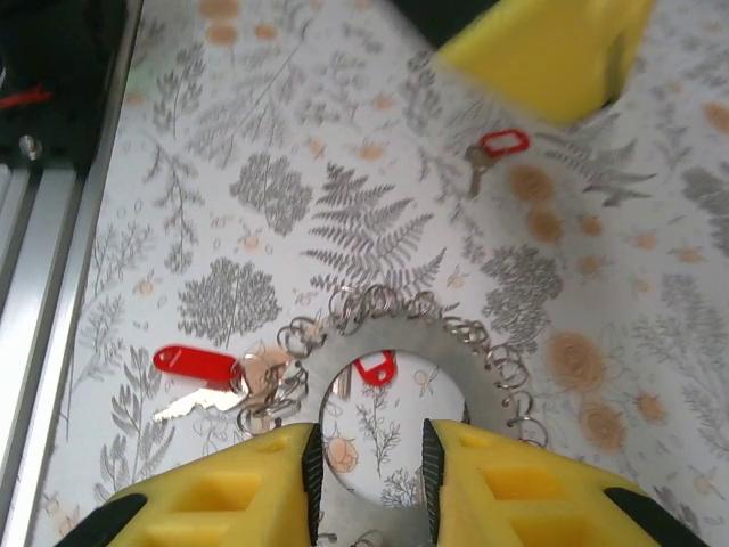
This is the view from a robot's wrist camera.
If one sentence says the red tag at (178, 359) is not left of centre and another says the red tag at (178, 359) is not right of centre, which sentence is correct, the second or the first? the second
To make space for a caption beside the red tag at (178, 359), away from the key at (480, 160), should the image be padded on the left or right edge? left
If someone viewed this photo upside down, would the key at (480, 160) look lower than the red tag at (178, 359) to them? yes
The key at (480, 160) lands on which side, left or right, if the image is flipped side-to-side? left
